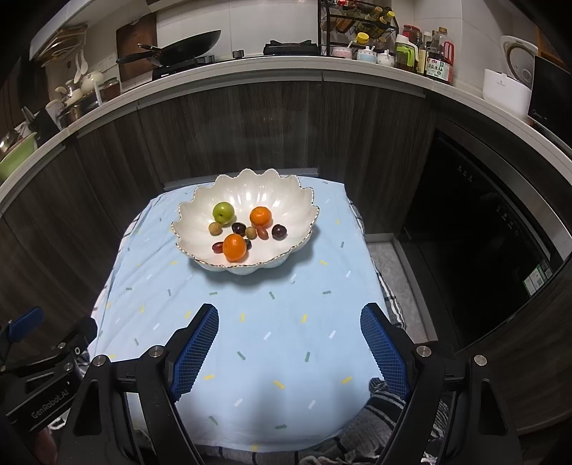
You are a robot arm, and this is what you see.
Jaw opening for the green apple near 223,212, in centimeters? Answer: Best guess: 4.7 centimeters.
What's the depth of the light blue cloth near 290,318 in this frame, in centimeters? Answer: It's 32.9 centimeters away.
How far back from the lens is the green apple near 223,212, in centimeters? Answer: Roughly 44.0 centimeters from the viewpoint.
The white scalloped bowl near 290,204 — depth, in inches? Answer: 18.8 inches.
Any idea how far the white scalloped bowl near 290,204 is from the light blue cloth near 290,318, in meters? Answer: Roughly 0.252 meters.
